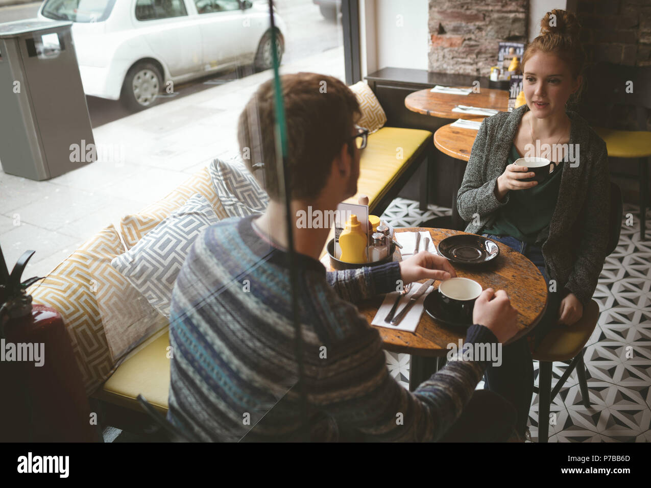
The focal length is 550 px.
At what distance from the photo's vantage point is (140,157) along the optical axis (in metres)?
1.60

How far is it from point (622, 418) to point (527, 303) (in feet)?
3.36

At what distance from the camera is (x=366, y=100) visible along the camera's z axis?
3894 millimetres

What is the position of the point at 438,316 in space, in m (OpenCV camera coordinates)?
(0.28, 0.18, 1.37)

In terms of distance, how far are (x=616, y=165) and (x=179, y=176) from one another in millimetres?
3319

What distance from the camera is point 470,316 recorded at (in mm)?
1345

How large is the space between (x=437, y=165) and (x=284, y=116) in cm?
347

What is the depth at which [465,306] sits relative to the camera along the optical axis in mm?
1339

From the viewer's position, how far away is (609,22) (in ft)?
11.8

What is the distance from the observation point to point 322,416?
79 centimetres

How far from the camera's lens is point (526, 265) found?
164cm

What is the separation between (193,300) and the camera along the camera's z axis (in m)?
0.73

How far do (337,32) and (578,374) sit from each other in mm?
1520

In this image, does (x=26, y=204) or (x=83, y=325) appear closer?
(x=83, y=325)

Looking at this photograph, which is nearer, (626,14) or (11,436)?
(11,436)

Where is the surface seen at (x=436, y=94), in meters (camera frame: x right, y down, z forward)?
(0.74, -0.99, 3.63)

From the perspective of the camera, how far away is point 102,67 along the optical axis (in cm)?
110

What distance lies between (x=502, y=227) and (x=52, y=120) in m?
1.46

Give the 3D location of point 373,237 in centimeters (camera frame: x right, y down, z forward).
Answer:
(14, -2, 160)

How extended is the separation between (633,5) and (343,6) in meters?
1.90

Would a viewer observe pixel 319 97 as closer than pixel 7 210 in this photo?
Yes
